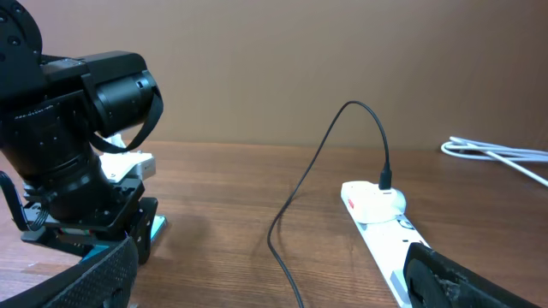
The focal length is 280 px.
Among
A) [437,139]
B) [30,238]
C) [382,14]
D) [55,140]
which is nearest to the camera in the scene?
[55,140]

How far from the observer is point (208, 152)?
23.90 inches

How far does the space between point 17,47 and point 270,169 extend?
0.406 m

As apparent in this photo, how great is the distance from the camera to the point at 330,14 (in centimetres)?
52.3

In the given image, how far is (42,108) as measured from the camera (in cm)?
20.3

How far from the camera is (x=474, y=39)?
1.708 feet

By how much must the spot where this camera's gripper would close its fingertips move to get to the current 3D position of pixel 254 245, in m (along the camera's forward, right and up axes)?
(0.260, -0.021, -0.084)

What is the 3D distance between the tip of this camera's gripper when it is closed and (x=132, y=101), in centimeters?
21.1

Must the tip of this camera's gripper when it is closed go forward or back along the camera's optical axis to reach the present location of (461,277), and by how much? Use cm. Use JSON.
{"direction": "back", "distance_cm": 2.6}

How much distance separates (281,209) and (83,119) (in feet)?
0.930

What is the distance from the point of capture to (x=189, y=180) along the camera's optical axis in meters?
0.501

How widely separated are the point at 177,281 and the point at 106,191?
12.6 centimetres

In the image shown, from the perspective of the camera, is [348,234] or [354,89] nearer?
[348,234]

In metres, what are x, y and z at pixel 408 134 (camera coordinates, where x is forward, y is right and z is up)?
(0.616, 0.307, 0.042)

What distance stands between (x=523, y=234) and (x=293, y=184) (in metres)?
0.330

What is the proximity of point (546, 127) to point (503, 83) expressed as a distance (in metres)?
0.146

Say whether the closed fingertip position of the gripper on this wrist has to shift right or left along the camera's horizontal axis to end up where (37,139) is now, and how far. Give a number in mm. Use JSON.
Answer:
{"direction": "left", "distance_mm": 176}

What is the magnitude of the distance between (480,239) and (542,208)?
6.24 inches

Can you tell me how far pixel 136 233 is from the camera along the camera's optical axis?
0.271 m

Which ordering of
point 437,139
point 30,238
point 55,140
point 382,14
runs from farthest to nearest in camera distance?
point 437,139, point 382,14, point 30,238, point 55,140

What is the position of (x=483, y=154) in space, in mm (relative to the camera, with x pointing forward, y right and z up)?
(587, 453, -2)

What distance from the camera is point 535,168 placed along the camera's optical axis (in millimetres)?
541

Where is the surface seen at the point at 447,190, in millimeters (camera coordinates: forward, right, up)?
(472, 302, -63)

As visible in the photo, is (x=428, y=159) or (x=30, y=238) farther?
(x=428, y=159)

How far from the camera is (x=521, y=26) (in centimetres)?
50.4

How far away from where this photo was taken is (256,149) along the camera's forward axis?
62.6cm
